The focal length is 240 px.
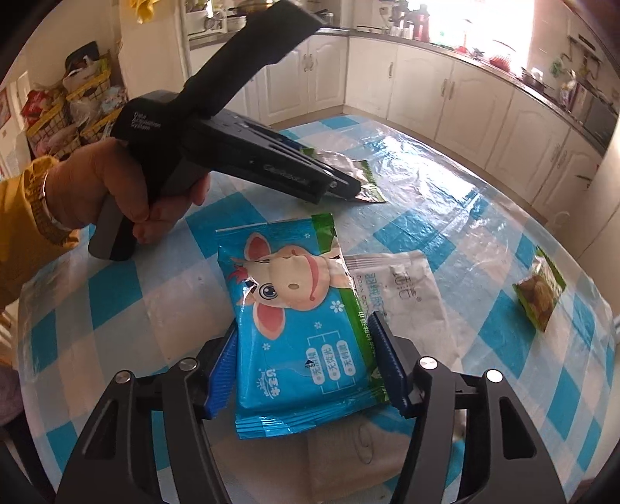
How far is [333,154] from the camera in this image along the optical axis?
0.679 ft

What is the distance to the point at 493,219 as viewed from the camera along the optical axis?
0.202 meters

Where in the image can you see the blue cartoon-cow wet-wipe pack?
[294,310]

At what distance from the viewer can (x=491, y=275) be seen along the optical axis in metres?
0.159

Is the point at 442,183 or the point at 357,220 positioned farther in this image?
the point at 442,183

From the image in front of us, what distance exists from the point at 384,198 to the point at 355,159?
0.071 metres

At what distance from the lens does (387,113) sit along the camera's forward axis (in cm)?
148.9

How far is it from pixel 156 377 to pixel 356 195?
0.610 ft

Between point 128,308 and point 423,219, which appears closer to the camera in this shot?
point 128,308

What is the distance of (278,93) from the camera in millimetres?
1269

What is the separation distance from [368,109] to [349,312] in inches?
76.52

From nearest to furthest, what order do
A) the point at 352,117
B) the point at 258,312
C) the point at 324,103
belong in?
the point at 258,312 < the point at 352,117 < the point at 324,103

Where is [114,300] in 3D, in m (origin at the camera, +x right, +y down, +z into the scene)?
(-0.150, 0.033, 0.134)

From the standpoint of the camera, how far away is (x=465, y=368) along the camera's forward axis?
116 mm

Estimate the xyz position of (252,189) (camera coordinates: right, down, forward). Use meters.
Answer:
(-0.054, -0.063, 0.209)

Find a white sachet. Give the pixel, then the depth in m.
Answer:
(410,294), 0.134 m

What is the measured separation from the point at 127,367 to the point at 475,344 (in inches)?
9.04

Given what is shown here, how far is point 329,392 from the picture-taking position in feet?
0.292

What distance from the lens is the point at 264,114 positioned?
1.322 m
